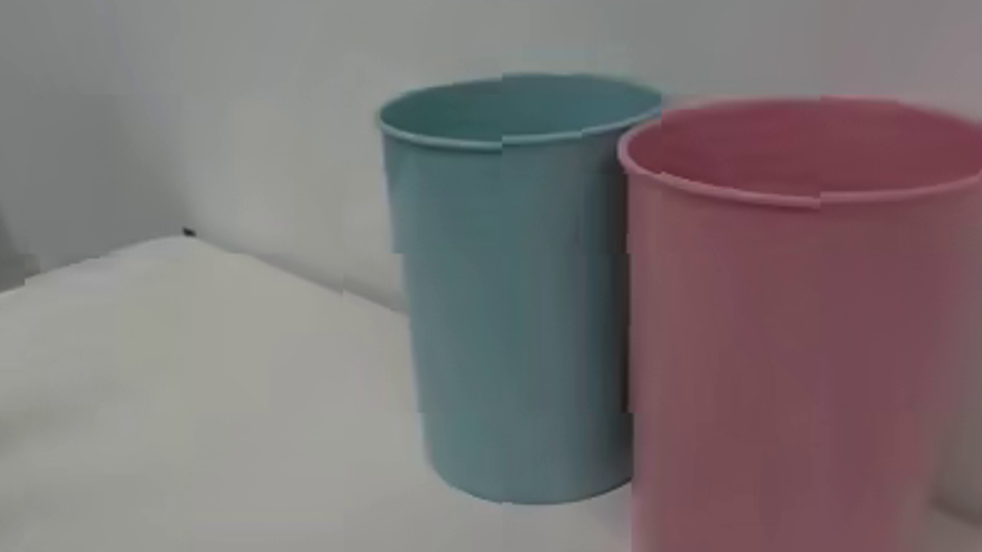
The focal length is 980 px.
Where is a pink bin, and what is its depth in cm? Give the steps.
Location: (799, 322)
Edges: (632, 363), (958, 363)
Size in the image = 958 − 632 = 326 px
Physical size ≈ 14.3 cm
Distance = focal length × physical size ÷ size in the image = 980 × 14.3 ÷ 326 = 43.0 cm
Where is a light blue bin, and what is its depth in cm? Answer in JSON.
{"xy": [510, 227], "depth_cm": 49.5}
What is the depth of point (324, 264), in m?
0.923
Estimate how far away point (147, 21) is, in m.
0.984
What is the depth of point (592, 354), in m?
0.538
